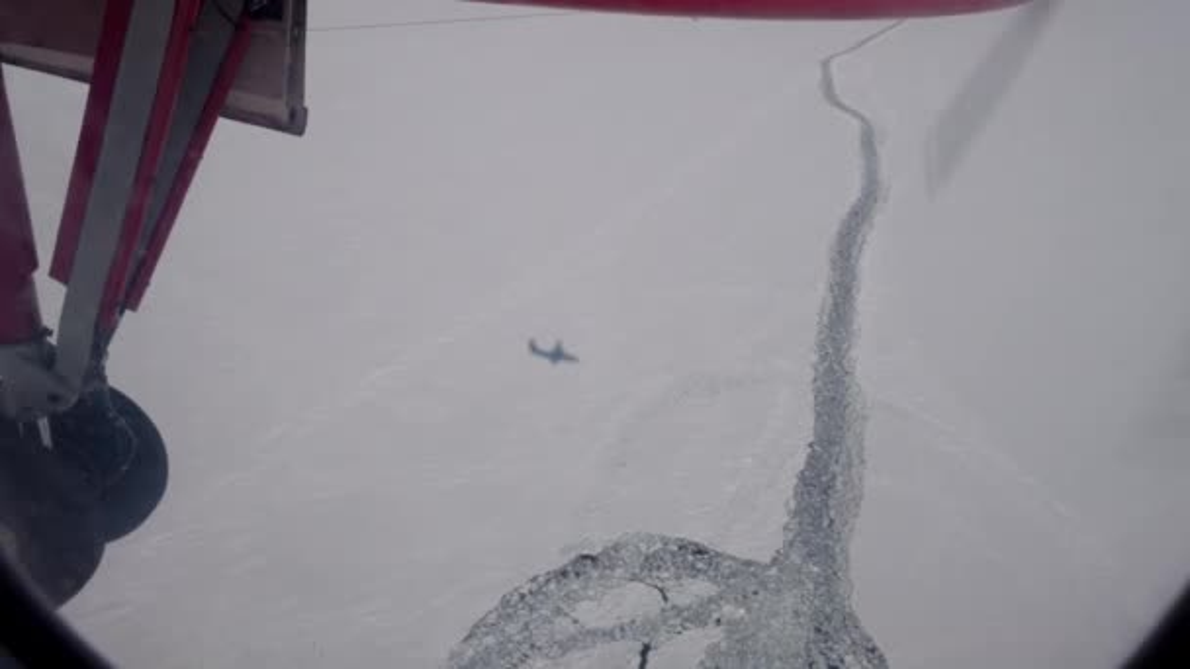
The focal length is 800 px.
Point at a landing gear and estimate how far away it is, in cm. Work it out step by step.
Pixel: (114, 458)
Edge pixels: (89, 394), (139, 525)
Size in the image = √((139 - 89)² + (525 - 394)²) = 140 px
Physical size ≈ 72.0 cm
Distance = focal length × physical size / size in the image = 800 × 72.0 / 140 = 411.4 cm
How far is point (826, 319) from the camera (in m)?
5.477
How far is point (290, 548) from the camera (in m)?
4.050
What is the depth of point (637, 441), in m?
4.682
